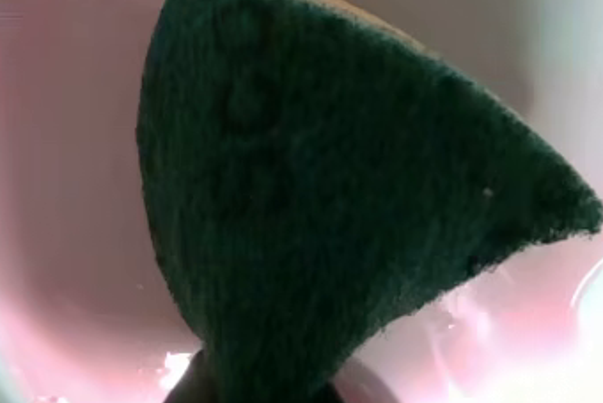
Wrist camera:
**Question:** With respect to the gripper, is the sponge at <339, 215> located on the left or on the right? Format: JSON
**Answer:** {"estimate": "right"}

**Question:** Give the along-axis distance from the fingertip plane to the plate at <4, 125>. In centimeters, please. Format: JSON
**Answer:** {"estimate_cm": 1.5}

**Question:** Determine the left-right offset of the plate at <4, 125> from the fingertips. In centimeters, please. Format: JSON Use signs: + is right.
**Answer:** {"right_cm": -3.9}

